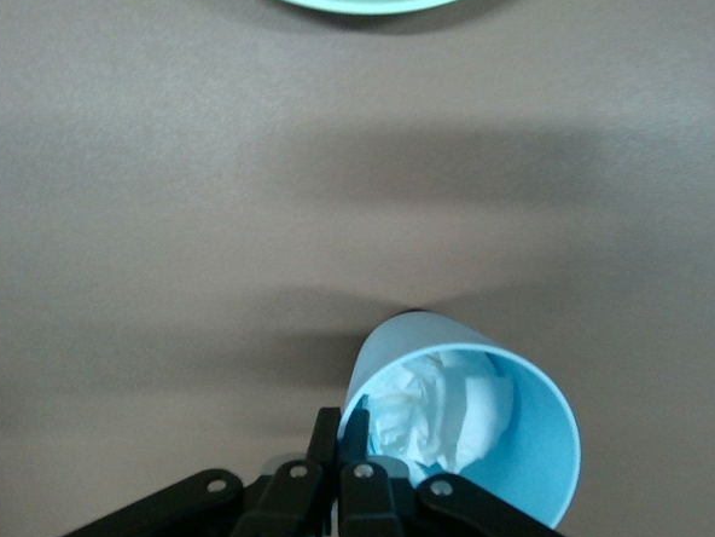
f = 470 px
Does the cup wall at 540,446 or the spot at 301,172 sit farther from the camera?
Answer:
The spot at 301,172
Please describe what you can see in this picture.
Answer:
A black gripper is at the edge of a light blue cup with crumpled white material inside, above a plain grey-beige surface, with the edge of a pale green object at the top.
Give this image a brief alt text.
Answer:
Robot gripper at a tilted cup
Along the viewing direction, how far away is the spot at 364,44? No need to be exact.
Answer:
182 mm
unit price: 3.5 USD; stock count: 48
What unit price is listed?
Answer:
The listed unit price is 3.5 USD.
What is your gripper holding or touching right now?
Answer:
My gripper appears to be pinching the rim of a light blue cup.
For this image, is the spot at 236,79 less than 100 mm away from the camera? True or false?
Answer:
False
